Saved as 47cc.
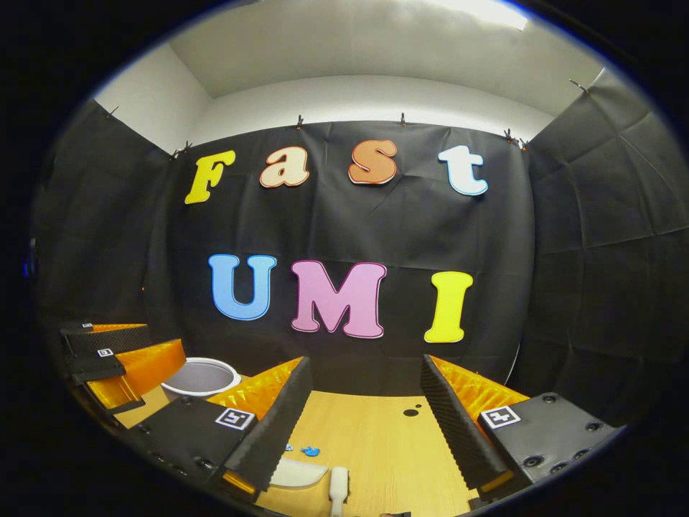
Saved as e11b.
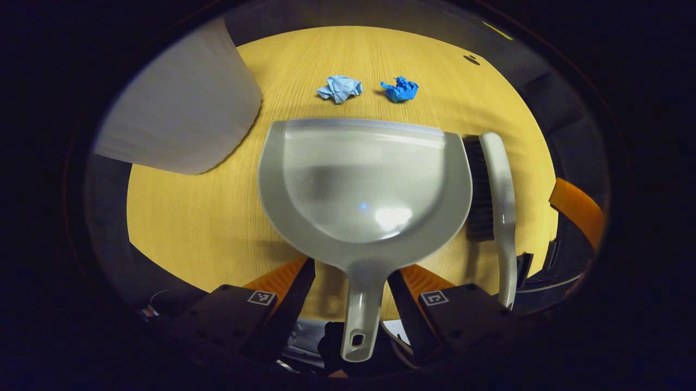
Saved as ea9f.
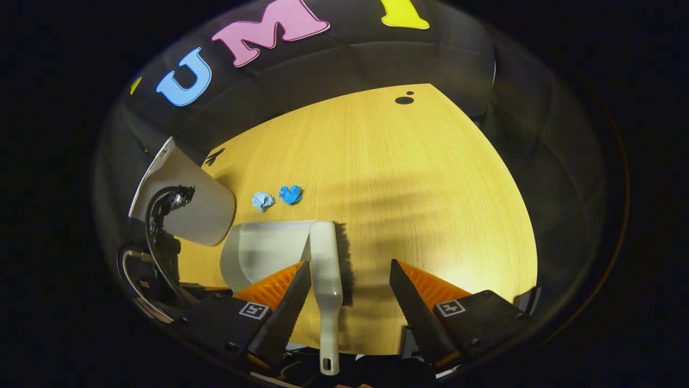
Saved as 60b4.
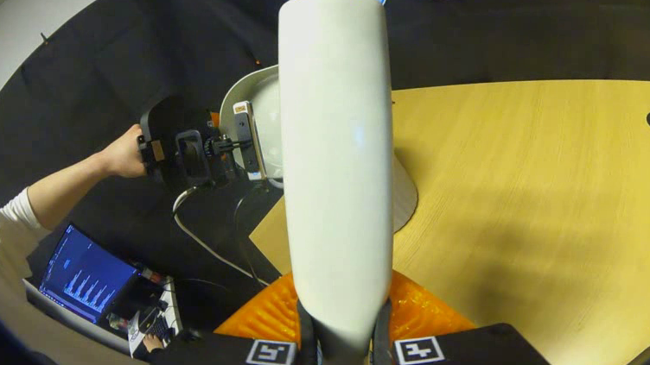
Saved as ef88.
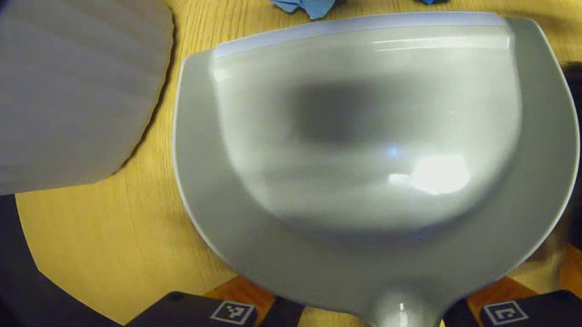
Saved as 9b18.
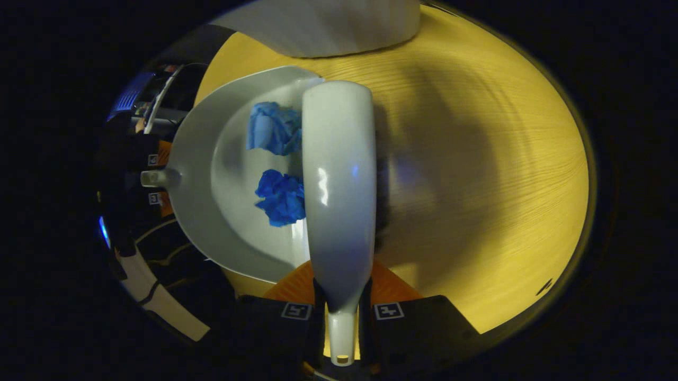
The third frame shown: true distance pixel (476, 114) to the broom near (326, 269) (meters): 0.873
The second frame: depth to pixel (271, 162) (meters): 0.140
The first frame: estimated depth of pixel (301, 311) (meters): 0.809
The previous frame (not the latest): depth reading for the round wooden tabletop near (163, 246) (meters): 0.184
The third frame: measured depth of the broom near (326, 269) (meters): 0.188
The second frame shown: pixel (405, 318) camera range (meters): 0.075
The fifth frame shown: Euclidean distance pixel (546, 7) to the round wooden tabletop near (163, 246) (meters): 0.335
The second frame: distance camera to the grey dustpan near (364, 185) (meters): 0.150
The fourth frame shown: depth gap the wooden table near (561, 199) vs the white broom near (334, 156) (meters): 0.270
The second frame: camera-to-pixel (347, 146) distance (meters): 0.150
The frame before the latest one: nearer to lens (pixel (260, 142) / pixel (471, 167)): pixel (471, 167)
